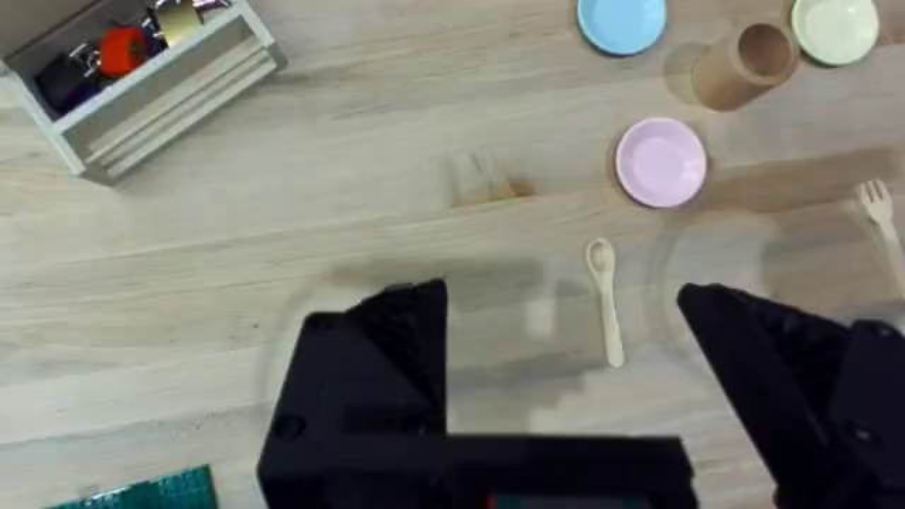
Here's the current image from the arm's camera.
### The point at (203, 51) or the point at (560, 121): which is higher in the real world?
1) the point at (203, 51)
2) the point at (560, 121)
1

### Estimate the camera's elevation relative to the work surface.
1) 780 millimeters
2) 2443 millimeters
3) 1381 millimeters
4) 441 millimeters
4

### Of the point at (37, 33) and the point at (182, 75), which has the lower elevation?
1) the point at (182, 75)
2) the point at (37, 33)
1

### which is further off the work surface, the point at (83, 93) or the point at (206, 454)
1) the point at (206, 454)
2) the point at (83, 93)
2

